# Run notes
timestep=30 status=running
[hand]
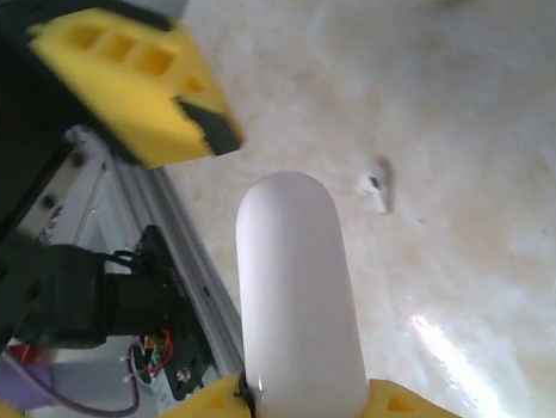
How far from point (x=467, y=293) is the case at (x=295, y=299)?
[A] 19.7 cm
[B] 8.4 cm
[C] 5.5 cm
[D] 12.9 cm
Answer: A
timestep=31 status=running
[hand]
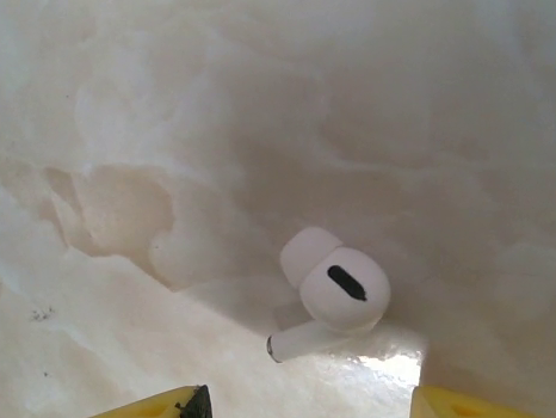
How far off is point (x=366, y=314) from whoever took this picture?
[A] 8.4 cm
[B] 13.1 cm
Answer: A
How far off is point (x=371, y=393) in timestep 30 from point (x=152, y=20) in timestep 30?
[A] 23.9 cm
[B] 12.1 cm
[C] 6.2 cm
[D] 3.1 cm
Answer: B
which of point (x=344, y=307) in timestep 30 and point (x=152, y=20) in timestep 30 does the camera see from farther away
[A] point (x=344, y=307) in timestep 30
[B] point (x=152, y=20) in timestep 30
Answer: B
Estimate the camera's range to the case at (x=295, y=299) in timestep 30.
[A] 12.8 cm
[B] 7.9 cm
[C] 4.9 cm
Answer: B
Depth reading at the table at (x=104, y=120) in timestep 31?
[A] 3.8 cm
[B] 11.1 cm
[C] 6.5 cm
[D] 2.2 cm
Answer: B
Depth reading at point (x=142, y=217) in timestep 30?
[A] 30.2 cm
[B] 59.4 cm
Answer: B
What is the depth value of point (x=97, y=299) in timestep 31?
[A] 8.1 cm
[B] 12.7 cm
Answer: B
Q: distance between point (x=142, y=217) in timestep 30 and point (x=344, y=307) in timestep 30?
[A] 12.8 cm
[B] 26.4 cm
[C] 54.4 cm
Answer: C
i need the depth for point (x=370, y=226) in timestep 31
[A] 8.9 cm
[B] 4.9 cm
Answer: A
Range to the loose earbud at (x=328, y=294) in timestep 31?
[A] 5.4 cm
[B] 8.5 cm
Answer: B
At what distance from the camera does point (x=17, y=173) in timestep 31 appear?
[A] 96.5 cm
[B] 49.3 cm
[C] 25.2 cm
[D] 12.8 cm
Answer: D
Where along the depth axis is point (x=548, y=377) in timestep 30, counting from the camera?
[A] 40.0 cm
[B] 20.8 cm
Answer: B
